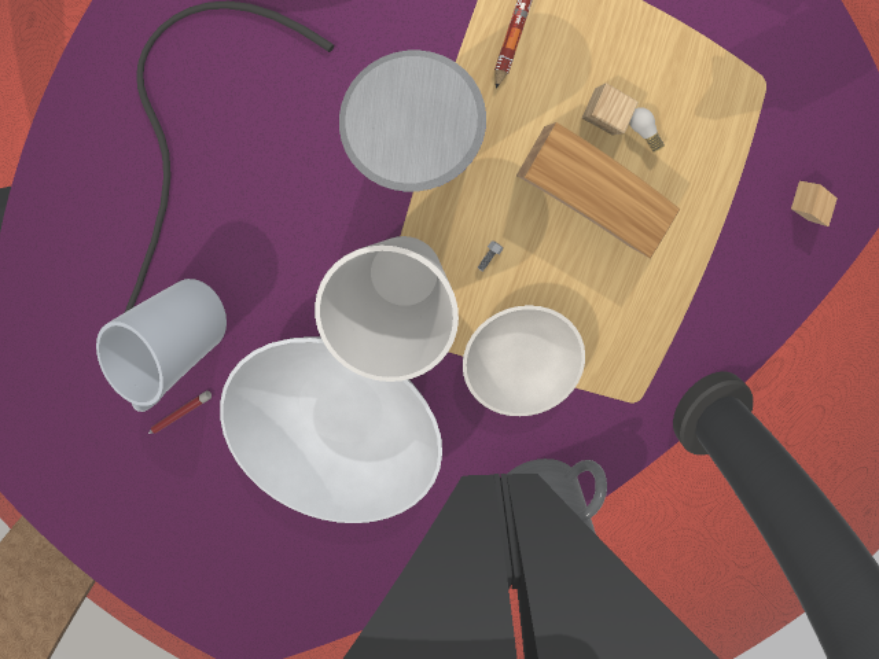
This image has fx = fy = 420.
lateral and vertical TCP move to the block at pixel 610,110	Right by 96 mm, up by 114 mm.
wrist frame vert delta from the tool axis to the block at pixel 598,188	Up by 59 mm.
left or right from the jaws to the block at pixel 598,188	Right.
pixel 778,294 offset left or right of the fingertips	Right by 304 mm.
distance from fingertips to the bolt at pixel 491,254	232 mm.
